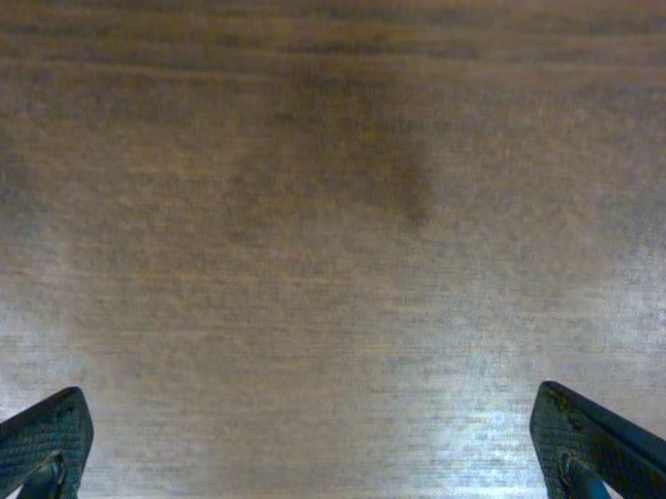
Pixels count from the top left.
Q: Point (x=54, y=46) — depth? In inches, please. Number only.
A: 4.1
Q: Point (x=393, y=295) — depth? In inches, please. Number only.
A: 5.1
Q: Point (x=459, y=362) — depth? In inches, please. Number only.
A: 5.4
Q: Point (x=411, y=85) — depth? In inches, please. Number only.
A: 4.4
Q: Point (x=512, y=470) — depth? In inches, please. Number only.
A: 6.0
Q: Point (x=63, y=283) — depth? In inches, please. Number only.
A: 5.0
